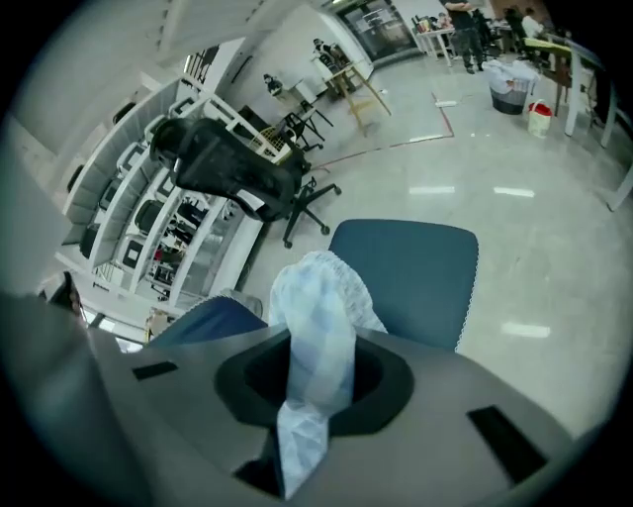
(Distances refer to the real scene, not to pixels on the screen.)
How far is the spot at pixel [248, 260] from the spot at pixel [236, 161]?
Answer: 130.0 cm
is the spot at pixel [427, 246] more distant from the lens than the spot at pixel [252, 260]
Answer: no
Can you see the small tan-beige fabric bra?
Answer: no
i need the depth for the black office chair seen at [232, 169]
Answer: 62.3 cm
